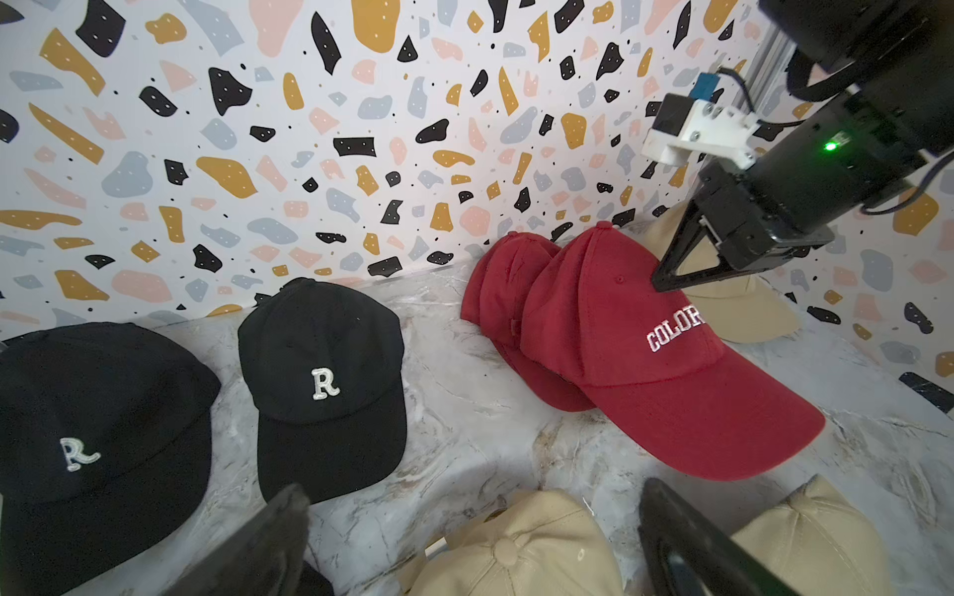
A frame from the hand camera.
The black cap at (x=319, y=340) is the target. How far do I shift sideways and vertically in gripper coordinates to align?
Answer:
left 6.5 inches, then down 4.1 inches
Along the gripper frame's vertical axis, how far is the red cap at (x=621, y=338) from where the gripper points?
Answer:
down 2.6 inches
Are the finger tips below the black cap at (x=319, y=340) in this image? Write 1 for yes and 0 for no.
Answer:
1
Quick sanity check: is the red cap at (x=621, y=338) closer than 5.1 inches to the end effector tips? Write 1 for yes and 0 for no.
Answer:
0
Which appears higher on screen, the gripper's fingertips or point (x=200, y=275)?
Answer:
point (x=200, y=275)
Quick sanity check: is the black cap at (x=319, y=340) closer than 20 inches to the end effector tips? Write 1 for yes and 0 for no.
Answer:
1
